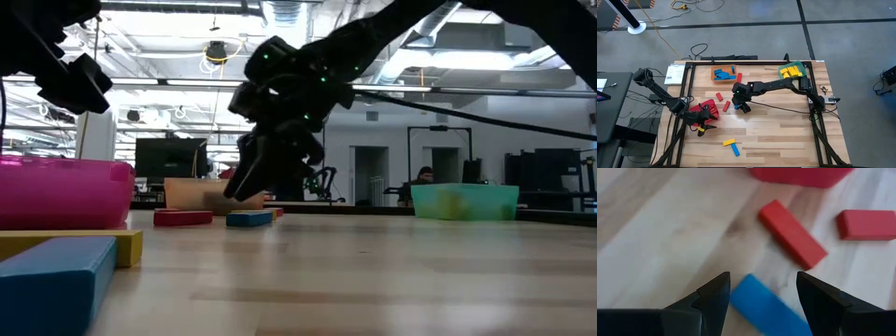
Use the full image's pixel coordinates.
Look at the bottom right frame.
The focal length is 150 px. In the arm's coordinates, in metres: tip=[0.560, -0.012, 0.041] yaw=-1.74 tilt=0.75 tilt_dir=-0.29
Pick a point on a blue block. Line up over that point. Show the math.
Blue block: at (767, 307)
Where the gripper would land: (757, 284)
Gap right in the picture: about 0.007 m
Gap up in the picture: about -0.019 m
Picture right, in the arm's axes = (cos(yaw), sin(yaw)) = (cos(-1.74), sin(-1.74)) = (-0.168, -0.986)
Picture up, in the arm's axes = (-sin(yaw), cos(yaw)) = (0.986, -0.168)
Move = gap right * picture right + gap up * picture up = 0.007 * (-0.168, -0.986) + (-0.019) * (0.986, -0.168) = (-0.020, -0.004) m
New position = tip + move = (0.560, -0.012) + (-0.020, -0.004) = (0.540, -0.016) m
Length of the move = sqrt((-0.020)^2 + (-0.004)^2) = 0.02040 m
Lined up already (within 0.02 m)? 0.02040 >= 0.02, so no
